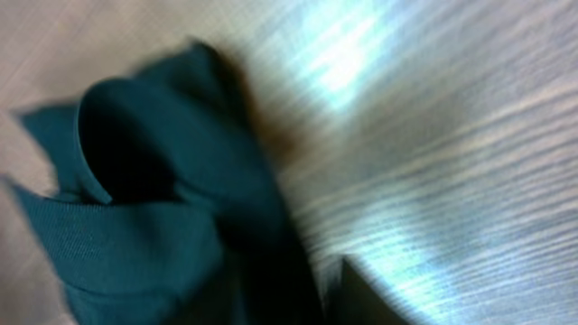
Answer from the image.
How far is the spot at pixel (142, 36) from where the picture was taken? 8.7 in
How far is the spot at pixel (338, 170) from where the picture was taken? 8.0 in
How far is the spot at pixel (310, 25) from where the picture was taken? 7.3 in
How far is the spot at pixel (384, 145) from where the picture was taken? 7.5 in
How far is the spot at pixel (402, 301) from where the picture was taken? 8.5 in
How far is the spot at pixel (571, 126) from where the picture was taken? 6.3 in
